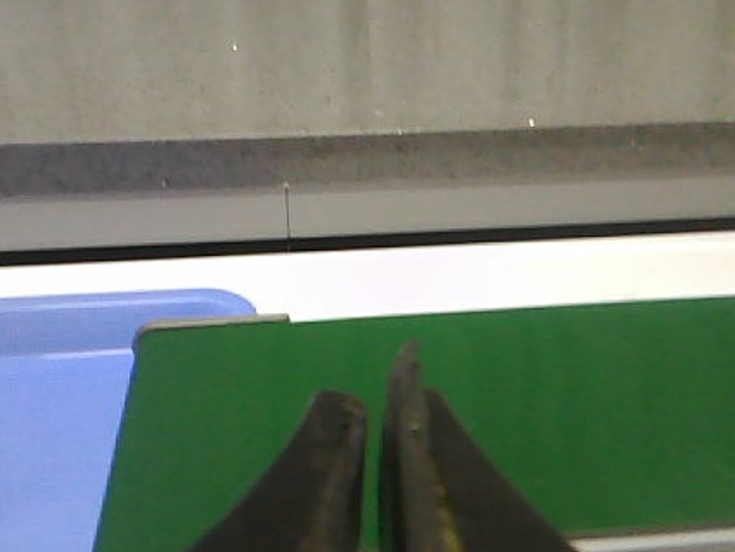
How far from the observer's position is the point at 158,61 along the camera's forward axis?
714 millimetres

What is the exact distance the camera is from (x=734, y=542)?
341 mm

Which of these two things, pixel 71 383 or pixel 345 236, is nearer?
pixel 71 383

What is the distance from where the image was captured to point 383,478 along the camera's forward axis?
0.397 ft

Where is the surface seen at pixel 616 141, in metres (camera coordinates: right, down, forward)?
(0.177, -0.096, 0.600)

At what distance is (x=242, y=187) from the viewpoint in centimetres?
60.7

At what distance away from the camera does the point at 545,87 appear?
65.6cm

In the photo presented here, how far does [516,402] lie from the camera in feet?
1.297

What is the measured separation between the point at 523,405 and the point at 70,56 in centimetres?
52.4

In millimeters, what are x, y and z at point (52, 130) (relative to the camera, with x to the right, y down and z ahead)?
(-217, -101, 590)

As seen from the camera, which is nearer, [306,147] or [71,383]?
[71,383]

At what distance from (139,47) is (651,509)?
0.589 m

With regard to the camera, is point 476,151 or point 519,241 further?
point 519,241

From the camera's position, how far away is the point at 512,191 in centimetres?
62.5

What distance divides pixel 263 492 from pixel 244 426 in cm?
30.5

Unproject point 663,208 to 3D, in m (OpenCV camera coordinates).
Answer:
(0.226, -0.052, 0.645)

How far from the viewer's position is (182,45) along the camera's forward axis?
29.51 inches

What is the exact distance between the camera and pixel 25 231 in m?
0.619

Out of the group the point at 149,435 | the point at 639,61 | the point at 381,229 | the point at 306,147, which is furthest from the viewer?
the point at 639,61

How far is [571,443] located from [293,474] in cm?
30.2

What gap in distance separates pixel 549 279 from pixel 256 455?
0.995ft

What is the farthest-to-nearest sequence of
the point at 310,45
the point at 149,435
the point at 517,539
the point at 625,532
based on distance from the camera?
the point at 310,45 > the point at 149,435 > the point at 625,532 > the point at 517,539

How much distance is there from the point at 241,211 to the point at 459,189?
0.161 meters
